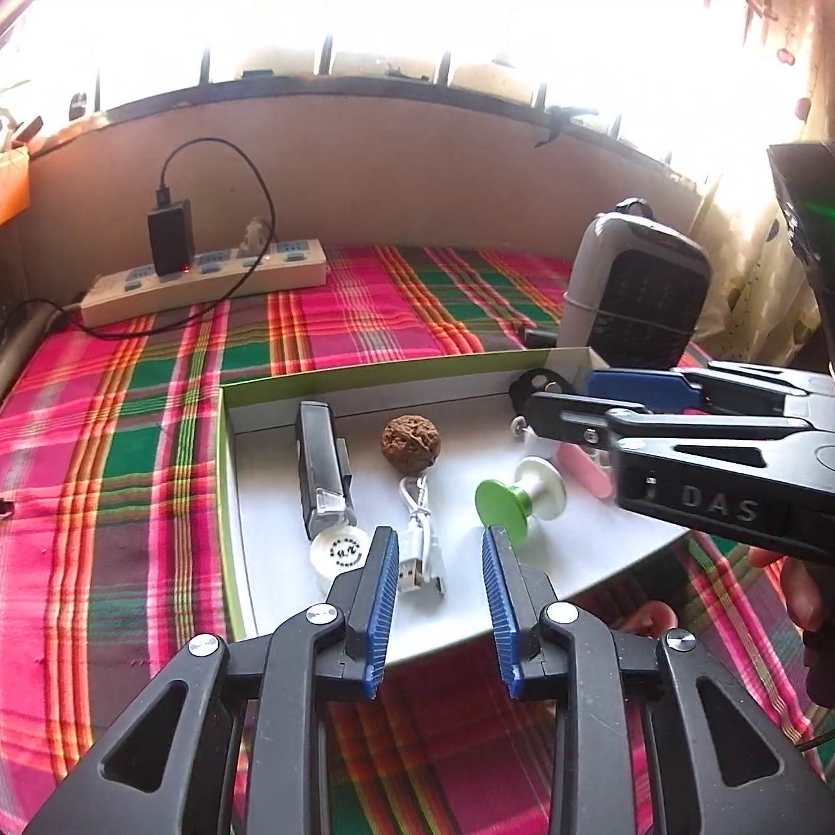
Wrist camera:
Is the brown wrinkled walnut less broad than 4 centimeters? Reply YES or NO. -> YES
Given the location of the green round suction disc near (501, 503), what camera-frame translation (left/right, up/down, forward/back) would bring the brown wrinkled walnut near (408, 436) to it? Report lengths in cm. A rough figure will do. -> 4 right / 3 down / 2 back
